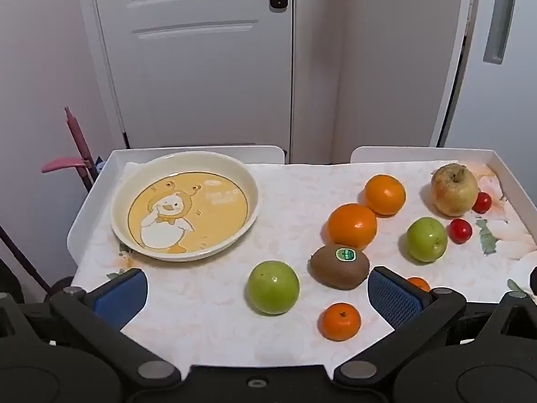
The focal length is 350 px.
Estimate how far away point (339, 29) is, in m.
1.183
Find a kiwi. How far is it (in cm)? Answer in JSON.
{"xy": [339, 266], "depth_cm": 35.3}
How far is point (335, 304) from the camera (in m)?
0.327
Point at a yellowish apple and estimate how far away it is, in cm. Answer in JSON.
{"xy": [454, 189], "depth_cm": 41.2}
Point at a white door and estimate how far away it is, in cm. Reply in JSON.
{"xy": [187, 12], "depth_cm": 114.5}
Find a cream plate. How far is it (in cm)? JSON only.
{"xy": [123, 192], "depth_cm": 45.5}
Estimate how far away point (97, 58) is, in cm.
123.8
